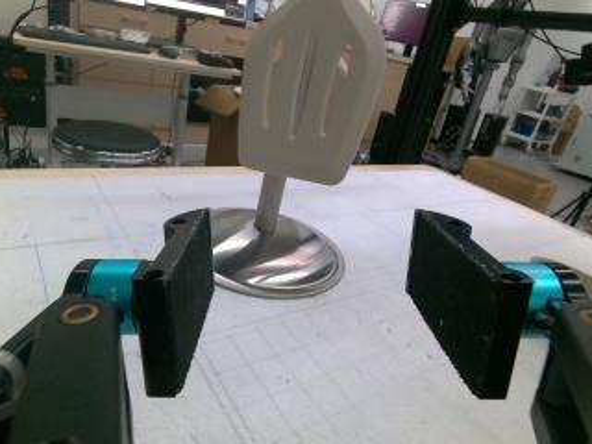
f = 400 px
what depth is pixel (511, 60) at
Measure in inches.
129.4 inches.
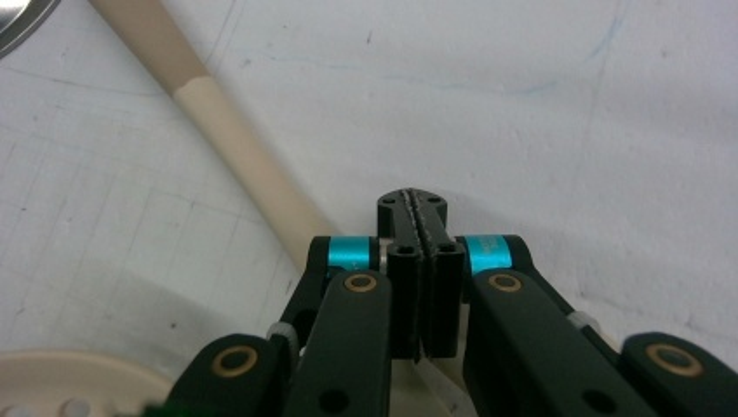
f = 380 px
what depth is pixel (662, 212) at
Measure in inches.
4.0 inches.
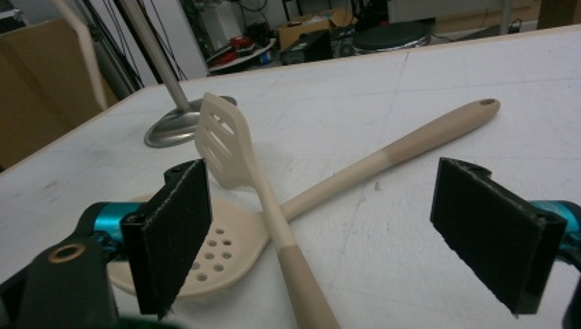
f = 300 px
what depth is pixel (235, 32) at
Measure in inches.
125.3 inches.
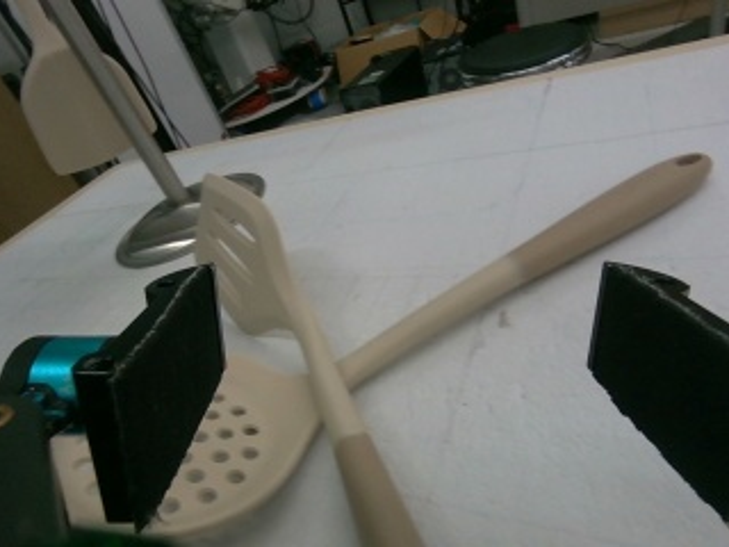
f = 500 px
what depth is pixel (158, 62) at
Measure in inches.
98.0 inches.
